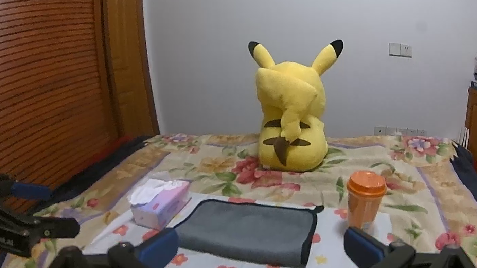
Prompt: I'm curious how wide the tissue box @ column 154, row 214 is. Tell me briefly.
Response: My estimate is 74 mm.

Prompt: Guess how far the grey underside @ column 254, row 233 is from the lens. Tell me briefly.
Response: Approximately 524 mm.

Prompt: For the yellow plush toy and the tissue box @ column 154, row 214, whose distance to the camera is larger? Tell me briefly.
Response: Looks like the yellow plush toy.

